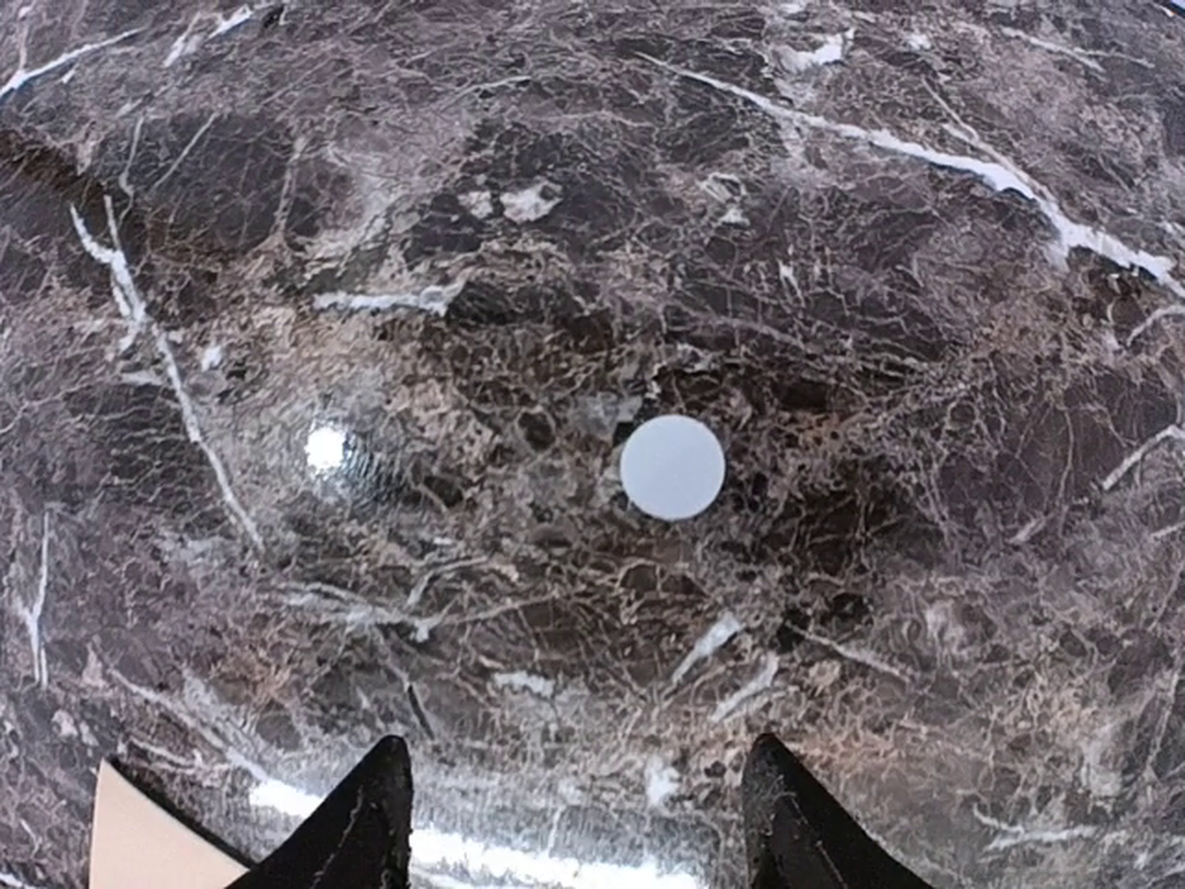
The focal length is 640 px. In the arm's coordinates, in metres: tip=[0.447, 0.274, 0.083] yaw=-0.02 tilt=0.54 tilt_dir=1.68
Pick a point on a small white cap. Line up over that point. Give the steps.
Small white cap: pixel (673, 467)
Going straight down, the gripper lands at: (597, 666)
Offset right in the image ≈ 0.018 m
Offset up in the image ≈ 0.051 m
Image right, in the arm's axes = (cos(yaw), sin(yaw)) = (cos(-0.02), sin(-0.02)) = (1.000, -0.020)
Image up, in the arm's axes = (-sin(yaw), cos(yaw)) = (0.020, 1.000)
Move = offset right × image right + offset up × image up = 0.018 × (1.000, -0.020) + 0.051 × (0.020, 1.000) = (0.019, 0.051) m
Target = tip + move = (0.447, 0.274) + (0.019, 0.051) = (0.466, 0.325) m
Length of the move = √(0.019² + 0.051²) = 0.054 m
Lined up already (within 0.02 m)? 0.054 ≥ 0.02, so no
